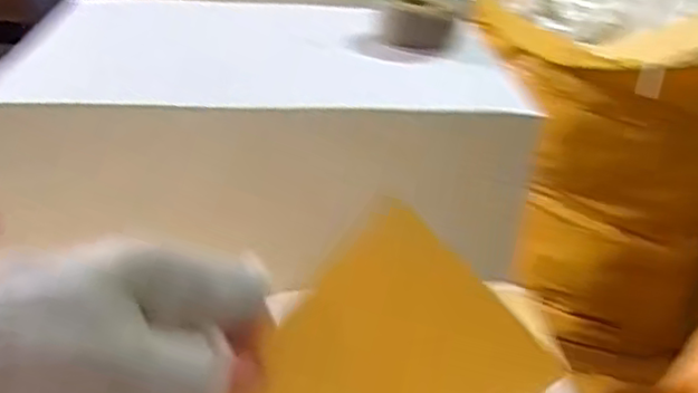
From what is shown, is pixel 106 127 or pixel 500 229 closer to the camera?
pixel 106 127

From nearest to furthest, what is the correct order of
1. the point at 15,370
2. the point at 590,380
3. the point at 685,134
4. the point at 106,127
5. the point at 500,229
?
the point at 15,370
the point at 106,127
the point at 500,229
the point at 685,134
the point at 590,380

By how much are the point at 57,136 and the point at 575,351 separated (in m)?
1.663

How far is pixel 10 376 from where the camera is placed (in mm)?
207

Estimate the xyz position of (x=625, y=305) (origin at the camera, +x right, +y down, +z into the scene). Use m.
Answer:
(0.689, 0.270, 1.797)

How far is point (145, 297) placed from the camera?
23.9 centimetres

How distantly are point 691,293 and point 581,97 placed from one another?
587mm

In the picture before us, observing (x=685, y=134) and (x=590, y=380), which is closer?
(x=685, y=134)

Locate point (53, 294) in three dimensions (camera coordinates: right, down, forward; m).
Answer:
(-0.088, 0.029, 0.222)

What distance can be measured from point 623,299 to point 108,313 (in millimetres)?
1751

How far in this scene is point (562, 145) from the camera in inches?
67.63

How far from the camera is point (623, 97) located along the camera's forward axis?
156.8 cm

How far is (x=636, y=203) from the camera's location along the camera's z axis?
5.543ft

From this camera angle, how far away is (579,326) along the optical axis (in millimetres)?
1857

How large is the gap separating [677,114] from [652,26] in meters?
0.284

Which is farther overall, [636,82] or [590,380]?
[590,380]

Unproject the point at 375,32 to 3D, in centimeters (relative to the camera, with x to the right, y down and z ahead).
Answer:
(2.3, -14.1, 62.2)

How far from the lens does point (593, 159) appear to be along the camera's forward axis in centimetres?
169.6

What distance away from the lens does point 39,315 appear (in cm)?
21.8

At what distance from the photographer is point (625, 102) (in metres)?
1.571

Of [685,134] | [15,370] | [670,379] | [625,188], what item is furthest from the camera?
[625,188]

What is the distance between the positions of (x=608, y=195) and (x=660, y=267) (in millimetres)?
209

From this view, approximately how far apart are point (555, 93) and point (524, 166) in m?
1.198
